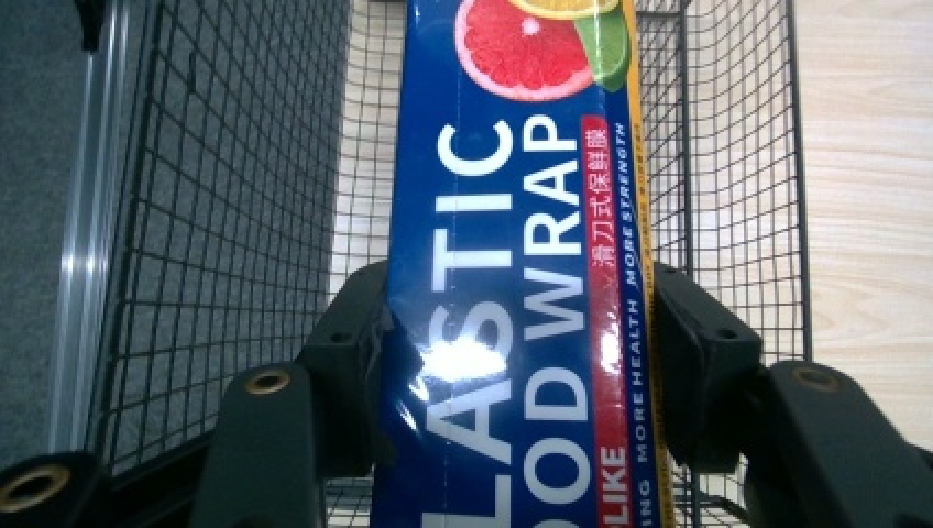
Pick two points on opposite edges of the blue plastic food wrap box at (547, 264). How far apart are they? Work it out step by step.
Physical size: about 4.8 cm
Edge pixels: (388, 264), (650, 264)
Size in the image = 650 - 388 = 262 px
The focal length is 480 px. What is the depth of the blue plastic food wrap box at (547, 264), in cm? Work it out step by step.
Distance from the camera = focal length * physical size / size in the image = 480 * 4.8 / 262 = 8.8 cm
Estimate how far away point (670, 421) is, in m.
0.08
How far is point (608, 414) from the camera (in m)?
0.08
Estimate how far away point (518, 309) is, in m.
0.09
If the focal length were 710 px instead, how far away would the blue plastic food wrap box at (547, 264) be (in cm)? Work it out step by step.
Distance from the camera = focal length * physical size / size in the image = 710 * 4.8 / 262 = 13.0 cm
